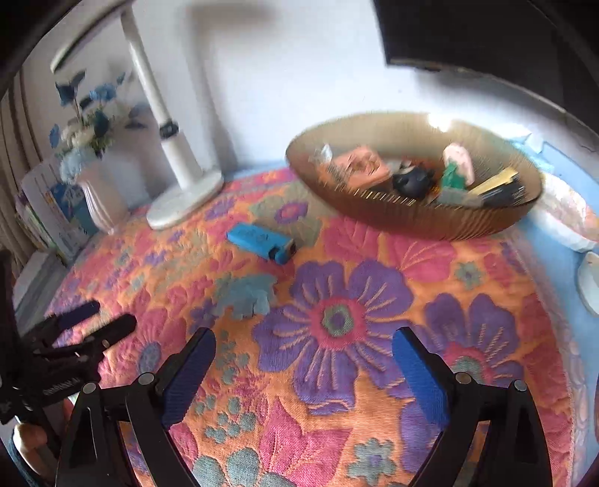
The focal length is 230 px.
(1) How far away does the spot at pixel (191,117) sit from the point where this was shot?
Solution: 0.348 meters
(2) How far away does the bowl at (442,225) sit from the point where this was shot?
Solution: 0.118 meters
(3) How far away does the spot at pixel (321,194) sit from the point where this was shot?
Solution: 0.165 meters
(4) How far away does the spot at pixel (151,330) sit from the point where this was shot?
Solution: 0.178 meters
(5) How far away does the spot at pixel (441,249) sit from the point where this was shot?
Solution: 0.171 meters
